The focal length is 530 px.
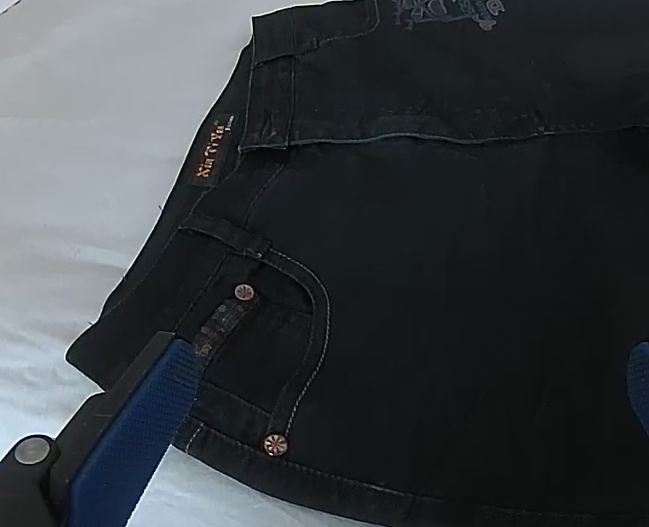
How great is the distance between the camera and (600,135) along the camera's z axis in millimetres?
318

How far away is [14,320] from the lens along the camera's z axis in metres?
0.33

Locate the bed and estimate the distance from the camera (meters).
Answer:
(87, 48), 0.564 meters

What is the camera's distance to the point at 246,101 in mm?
405

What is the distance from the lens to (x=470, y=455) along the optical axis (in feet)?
0.74

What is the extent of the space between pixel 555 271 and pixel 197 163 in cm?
25.8

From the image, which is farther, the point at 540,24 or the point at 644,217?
the point at 540,24

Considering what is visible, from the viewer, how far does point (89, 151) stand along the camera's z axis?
42.7cm

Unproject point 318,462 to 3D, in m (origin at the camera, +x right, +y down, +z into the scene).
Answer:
(-0.005, 0.094, 0.236)

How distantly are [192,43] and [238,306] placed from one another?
34.2 centimetres

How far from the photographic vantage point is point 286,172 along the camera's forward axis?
1.154 feet

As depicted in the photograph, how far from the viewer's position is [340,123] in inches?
14.51

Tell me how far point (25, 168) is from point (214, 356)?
0.30 metres

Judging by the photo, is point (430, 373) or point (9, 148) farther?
point (9, 148)

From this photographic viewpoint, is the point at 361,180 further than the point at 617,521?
Yes

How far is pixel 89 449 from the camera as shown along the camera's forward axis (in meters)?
0.08

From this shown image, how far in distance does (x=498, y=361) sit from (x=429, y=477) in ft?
0.23

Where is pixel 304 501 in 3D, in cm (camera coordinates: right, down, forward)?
(-1.3, 11.1, 22.7)
